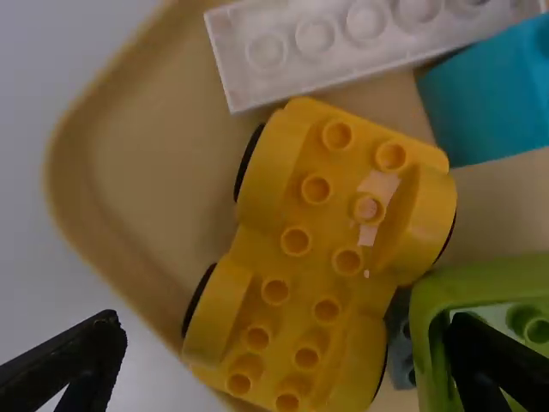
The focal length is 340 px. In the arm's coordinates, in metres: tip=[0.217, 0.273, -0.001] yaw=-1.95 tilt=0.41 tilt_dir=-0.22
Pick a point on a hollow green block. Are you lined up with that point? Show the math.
Hollow green block: at (425, 343)
Going straight down, the gripper lands at: (285, 320)
Error right in the picture ~ 0.037 m
Error up in the picture ~ 0.001 m
Picture right, in the arm's axes = (cos(yaw), sin(yaw)) = (cos(-1.95), sin(-1.95)) = (-0.370, -0.929)
Picture up, in the arm's axes = (-sin(yaw), cos(yaw)) = (0.929, -0.370)
Move = error right * picture right + error up * picture up = 0.037 * (-0.370, -0.929) + 0.001 * (0.929, -0.370) = (-0.013, -0.035) m
New position = tip + move = (0.217, 0.273) + (-0.013, -0.035) = (0.204, 0.238) m
Distance to move = sqrt((-0.013)**2 + (-0.035)**2) = 0.037 m
Lined up (within 0.02 m)? 0.037 >= 0.02, so no
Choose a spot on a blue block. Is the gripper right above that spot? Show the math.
Blue block: at (485, 98)
Going straight down, the gripper lands at: (285, 320)
Error right in the picture ~ 0.058 m
Error up in the picture ~ 0.065 m
Picture right, in the arm's axes = (cos(yaw), sin(yaw)) = (cos(-1.95), sin(-1.95)) = (-0.370, -0.929)
Picture up, in the arm's axes = (-sin(yaw), cos(yaw)) = (0.929, -0.370)
Move = error right * picture right + error up * picture up = 0.058 * (-0.370, -0.929) + 0.065 * (0.929, -0.370) = (0.039, -0.078) m
New position = tip + move = (0.217, 0.273) + (0.039, -0.078) = (0.256, 0.195) m
Distance to move = sqrt(0.039**2 + (-0.078)**2) = 0.087 m
Lined up (within 0.02 m)? 0.087 >= 0.02, so no
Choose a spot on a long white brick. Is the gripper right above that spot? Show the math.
Long white brick: at (368, 38)
Going straight down, the gripper lands at: (285, 320)
Error right in the picture ~ 0.027 m
Error up in the picture ~ 0.087 m
Picture right, in the arm's axes = (cos(yaw), sin(yaw)) = (cos(-1.95), sin(-1.95)) = (-0.370, -0.929)
Picture up, in the arm's axes = (-sin(yaw), cos(yaw)) = (0.929, -0.370)
Move = error right * picture right + error up * picture up = 0.027 * (-0.370, -0.929) + 0.087 * (0.929, -0.370) = (0.071, -0.057) m
New position = tip + move = (0.217, 0.273) + (0.071, -0.057) = (0.288, 0.216) m
Distance to move = sqrt(0.071**2 + (-0.057)**2) = 0.091 m
Lined up (within 0.02 m)? 0.091 >= 0.02, so no
